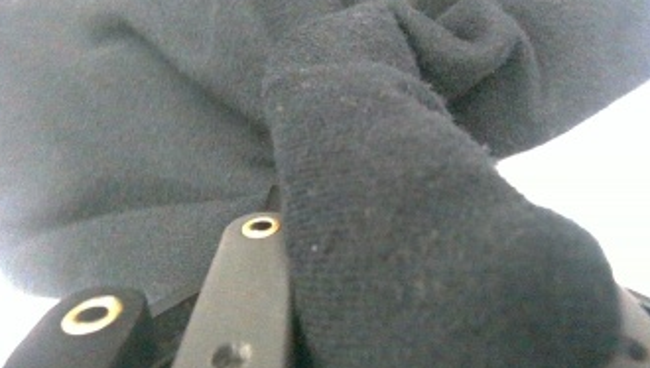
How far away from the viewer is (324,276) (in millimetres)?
64

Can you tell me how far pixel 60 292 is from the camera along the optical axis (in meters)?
0.124

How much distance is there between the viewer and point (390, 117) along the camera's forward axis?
2.80 inches

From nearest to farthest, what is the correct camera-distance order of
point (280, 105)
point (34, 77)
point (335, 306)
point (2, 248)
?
1. point (335, 306)
2. point (280, 105)
3. point (2, 248)
4. point (34, 77)

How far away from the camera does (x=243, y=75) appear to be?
5.33 inches

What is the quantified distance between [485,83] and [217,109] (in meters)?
0.082

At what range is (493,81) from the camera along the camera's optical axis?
0.376 ft

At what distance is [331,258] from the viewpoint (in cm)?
6.4

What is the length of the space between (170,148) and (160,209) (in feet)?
0.067

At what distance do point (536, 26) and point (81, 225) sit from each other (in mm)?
143

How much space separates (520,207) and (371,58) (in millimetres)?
47

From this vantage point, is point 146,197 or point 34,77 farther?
point 34,77

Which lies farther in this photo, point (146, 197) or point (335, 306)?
point (146, 197)

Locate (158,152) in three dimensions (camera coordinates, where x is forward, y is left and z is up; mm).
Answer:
(136, 51, 10)

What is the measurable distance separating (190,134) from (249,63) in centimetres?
2.9

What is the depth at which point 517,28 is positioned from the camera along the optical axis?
0.110 metres

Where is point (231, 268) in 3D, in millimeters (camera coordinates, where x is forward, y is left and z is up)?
(73, 16, -14)

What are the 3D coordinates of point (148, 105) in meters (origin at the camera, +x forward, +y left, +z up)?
(0.147, 0.058, 0.026)

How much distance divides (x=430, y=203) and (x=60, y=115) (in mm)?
145

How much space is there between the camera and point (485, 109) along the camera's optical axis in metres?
0.118

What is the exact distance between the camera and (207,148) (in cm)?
13.3

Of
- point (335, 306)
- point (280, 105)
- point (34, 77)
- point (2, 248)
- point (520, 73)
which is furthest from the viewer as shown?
point (34, 77)
